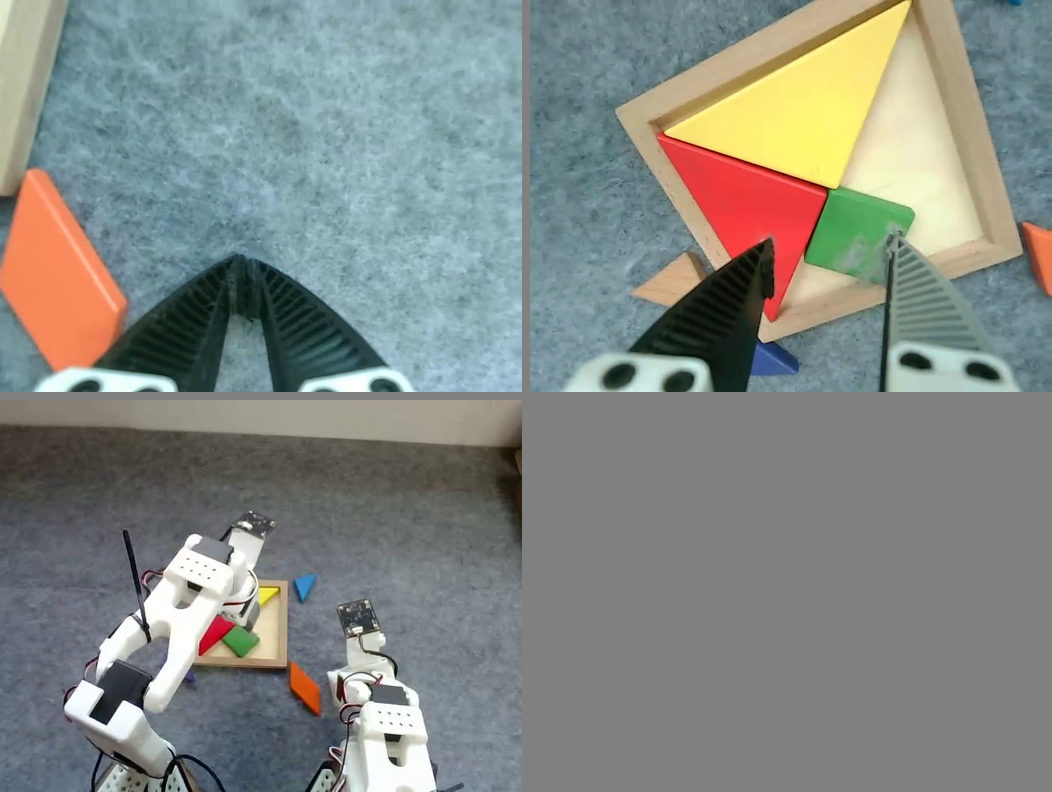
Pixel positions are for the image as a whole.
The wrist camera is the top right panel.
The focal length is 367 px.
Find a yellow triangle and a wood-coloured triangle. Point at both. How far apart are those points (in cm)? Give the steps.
Yellow triangle: at (799, 107), depth ≈ 13.2 cm
Wood-coloured triangle: at (673, 278), depth ≈ 16.2 cm
Gap in the image plane ≈ 8.7 cm
Depth gap = 16.2 − 13.2 = 3.0 cm
Straight-line distance = √(gap in the image plane² + depth gap²) = √(8.7² + 3.0²) = 9.2 cm
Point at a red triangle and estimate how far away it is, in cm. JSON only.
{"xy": [751, 205], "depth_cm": 14.7}
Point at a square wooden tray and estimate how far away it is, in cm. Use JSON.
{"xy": [645, 122], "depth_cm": 13.7}
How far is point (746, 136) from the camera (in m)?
0.137
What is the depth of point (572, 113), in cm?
14.6
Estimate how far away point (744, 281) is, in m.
0.111
